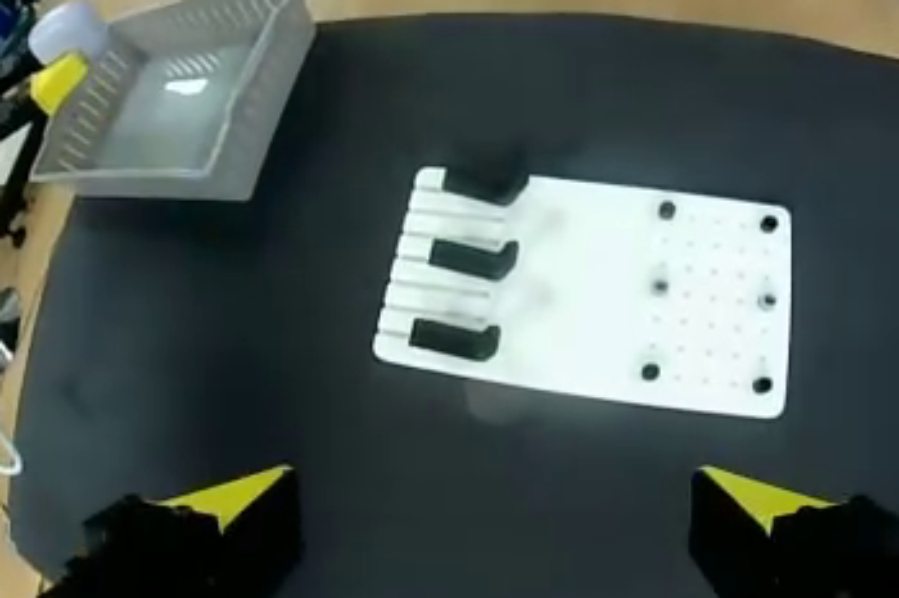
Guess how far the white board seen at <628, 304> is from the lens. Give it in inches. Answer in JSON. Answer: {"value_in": 14.8}
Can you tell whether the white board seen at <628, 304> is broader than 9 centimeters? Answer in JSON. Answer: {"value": true}
